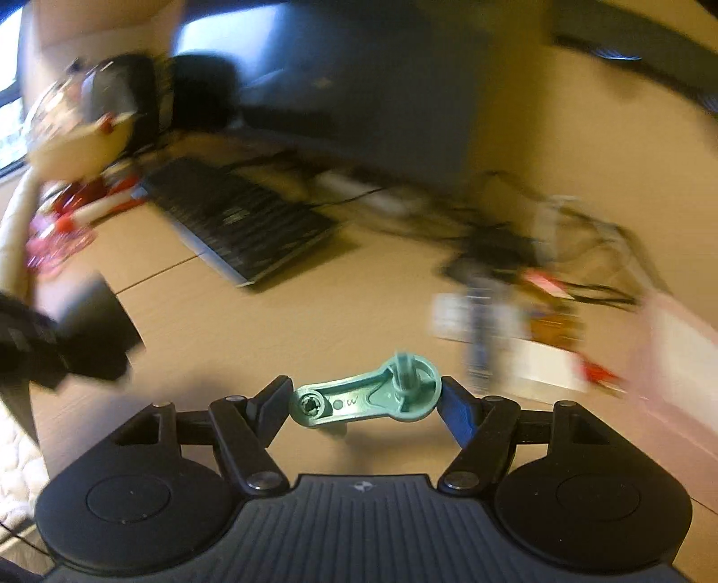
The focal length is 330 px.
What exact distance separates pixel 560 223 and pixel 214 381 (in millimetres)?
439

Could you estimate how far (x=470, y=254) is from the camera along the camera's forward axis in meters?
0.385

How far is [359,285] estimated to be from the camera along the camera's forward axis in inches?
13.40

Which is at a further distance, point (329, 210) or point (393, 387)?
point (329, 210)

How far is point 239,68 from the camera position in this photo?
0.457m

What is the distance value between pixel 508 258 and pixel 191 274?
14.44 inches

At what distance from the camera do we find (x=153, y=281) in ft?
1.060

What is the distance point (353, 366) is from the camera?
25.6cm

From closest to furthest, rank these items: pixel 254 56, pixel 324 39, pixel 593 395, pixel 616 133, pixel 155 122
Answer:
pixel 593 395
pixel 616 133
pixel 324 39
pixel 254 56
pixel 155 122

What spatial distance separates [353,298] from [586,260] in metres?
0.320

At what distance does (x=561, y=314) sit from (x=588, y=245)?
16.5 cm

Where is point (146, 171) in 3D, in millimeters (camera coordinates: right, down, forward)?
(-473, -301, 595)

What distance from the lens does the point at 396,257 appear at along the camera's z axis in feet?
1.279

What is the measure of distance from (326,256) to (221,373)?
0.627 ft

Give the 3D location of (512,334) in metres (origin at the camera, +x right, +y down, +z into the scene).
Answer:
(0.129, 0.023, 0.265)

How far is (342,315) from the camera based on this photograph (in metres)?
0.302

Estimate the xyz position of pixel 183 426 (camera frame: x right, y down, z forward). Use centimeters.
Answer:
(-4.9, 3.3, 8.0)

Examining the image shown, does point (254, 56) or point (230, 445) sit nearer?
point (230, 445)

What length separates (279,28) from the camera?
0.378 metres

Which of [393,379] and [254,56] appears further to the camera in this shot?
[254,56]

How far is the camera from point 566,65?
27.7 centimetres

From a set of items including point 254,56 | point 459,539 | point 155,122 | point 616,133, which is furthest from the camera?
point 155,122

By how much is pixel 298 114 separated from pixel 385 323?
330 mm
